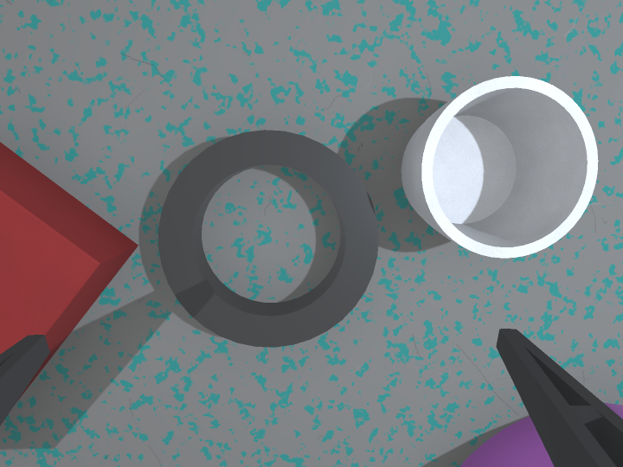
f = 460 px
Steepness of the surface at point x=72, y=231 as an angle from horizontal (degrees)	90
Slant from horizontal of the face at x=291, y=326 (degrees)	0
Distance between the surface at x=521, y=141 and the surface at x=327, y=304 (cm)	13.1
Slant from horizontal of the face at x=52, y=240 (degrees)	0
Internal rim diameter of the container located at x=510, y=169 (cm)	6.7
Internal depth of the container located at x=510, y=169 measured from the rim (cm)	5.3
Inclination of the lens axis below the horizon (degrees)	82
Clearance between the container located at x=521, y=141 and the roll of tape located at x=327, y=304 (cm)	1.9
